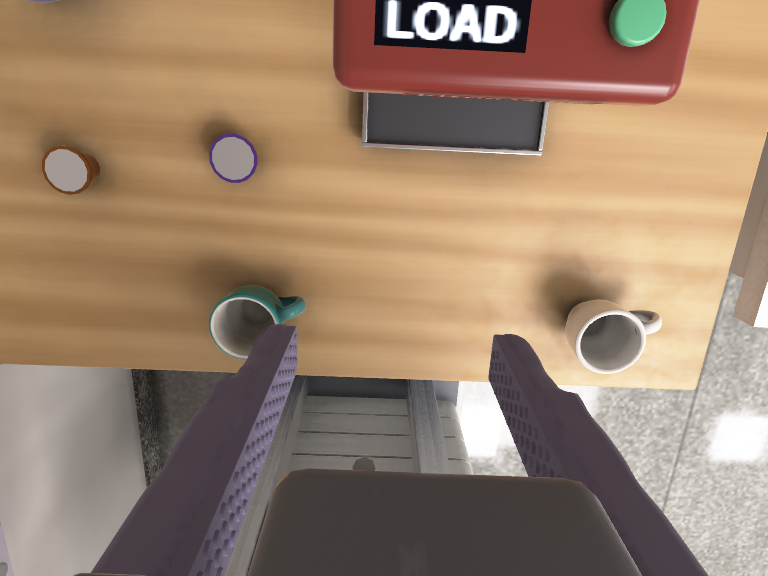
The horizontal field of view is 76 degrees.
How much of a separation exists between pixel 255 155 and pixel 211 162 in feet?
0.122

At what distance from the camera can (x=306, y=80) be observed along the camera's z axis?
1.368 ft

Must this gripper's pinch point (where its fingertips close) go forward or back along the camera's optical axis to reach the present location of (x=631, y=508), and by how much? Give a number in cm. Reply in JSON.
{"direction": "back", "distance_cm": 7.8}

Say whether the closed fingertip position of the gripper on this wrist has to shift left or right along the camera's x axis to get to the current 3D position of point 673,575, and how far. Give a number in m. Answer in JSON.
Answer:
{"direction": "right", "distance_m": 0.041}

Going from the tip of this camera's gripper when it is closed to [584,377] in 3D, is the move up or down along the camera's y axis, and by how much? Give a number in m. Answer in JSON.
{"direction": "down", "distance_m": 0.070}

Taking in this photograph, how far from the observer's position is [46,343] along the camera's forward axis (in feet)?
1.616

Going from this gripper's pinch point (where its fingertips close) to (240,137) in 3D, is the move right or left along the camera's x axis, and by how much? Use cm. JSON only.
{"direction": "left", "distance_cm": 12.1}

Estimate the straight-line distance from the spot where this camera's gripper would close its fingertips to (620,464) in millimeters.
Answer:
81

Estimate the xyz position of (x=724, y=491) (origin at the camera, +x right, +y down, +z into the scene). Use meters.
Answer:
(1.145, 0.684, 1.665)

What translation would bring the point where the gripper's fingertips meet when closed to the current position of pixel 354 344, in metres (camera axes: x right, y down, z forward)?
(-0.033, 0.035, 0.328)

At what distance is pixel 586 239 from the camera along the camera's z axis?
1.518 feet

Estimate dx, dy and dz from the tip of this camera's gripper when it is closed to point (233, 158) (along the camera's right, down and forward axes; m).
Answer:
(-0.128, -0.129, 0.242)

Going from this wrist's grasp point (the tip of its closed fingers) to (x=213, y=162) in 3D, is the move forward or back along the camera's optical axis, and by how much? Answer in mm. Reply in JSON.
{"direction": "forward", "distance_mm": 243}

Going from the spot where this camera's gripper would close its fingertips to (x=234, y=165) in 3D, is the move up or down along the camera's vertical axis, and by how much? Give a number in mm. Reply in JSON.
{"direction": "up", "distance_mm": 123}

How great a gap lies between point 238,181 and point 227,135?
0.037m

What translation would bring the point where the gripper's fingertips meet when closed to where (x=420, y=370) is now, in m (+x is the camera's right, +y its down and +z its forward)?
(0.034, 0.062, 0.338)

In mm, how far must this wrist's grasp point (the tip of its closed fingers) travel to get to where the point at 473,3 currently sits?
163

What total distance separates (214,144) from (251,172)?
0.119 feet

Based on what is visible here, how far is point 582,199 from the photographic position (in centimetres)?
45.1

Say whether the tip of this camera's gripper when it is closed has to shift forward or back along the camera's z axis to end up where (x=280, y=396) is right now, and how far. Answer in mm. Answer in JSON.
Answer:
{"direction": "back", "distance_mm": 27}
